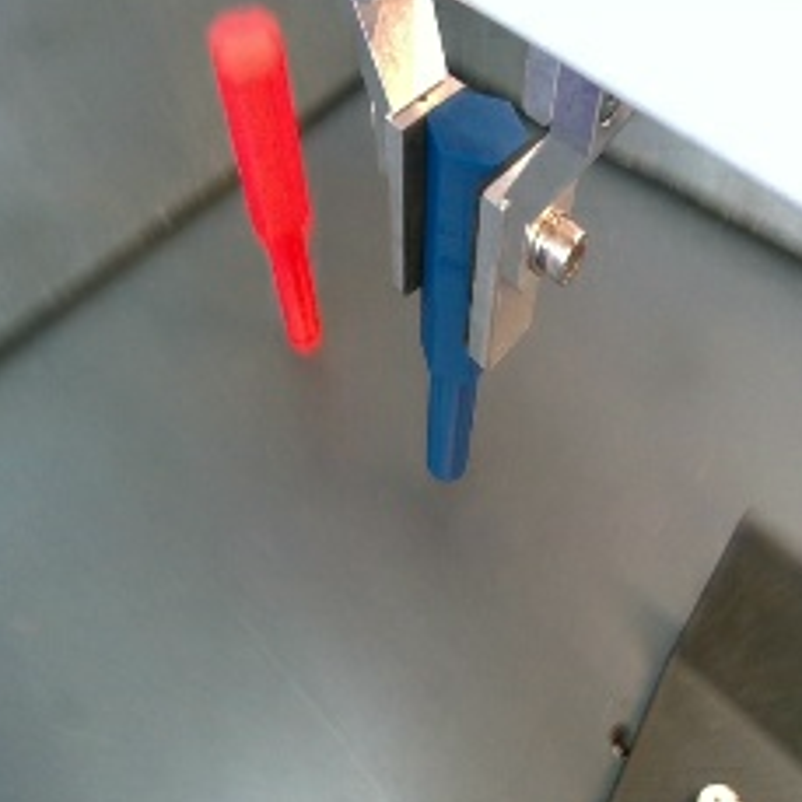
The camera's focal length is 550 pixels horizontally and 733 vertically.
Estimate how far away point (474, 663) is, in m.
0.179
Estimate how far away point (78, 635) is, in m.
0.185
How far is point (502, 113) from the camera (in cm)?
13.6
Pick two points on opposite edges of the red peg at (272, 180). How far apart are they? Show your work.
Real size ≈ 2.2 cm
Opposite edges: (243, 188), (304, 173)
Apparent size = √((304 - 243)² + (188 - 173)²) = 63 px
